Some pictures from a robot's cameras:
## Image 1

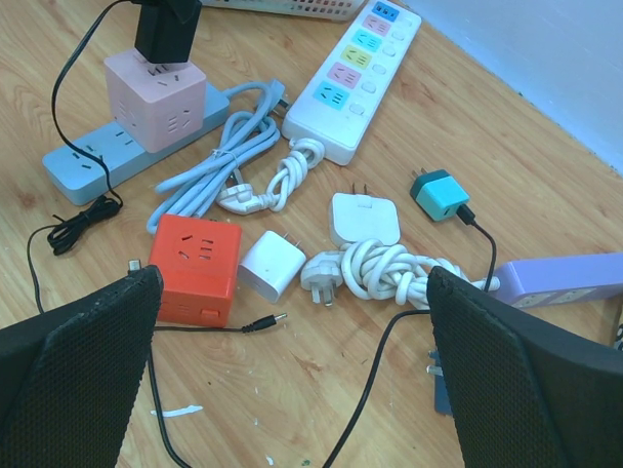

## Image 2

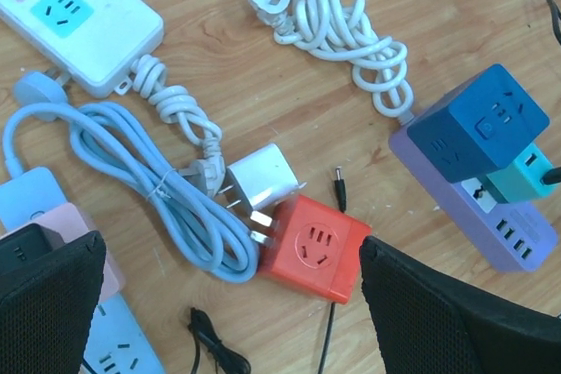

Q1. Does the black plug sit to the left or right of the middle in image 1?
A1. Left

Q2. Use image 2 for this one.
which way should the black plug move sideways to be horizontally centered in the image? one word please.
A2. Right

